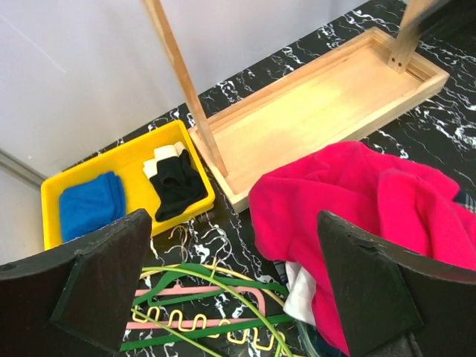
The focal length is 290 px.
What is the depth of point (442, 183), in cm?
39.8
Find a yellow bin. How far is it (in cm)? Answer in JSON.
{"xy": [124, 160], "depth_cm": 72.1}
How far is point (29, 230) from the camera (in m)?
0.624
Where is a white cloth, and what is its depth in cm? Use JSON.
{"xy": [301, 285], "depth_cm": 40.1}
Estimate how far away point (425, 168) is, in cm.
41.5
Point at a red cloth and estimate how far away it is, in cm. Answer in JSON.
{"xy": [397, 198], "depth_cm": 32.9}
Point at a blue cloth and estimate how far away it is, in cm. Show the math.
Pixel: (93, 204)
Opposite edges: (59, 218), (124, 191)
Size in pixels = √((124 - 59)² + (218 - 191)²) = 70 px
Physical size ≈ 15.4 cm
Distance from the camera = focal length × physical size / size in pixels = 290 × 15.4 / 70 = 63.8 cm
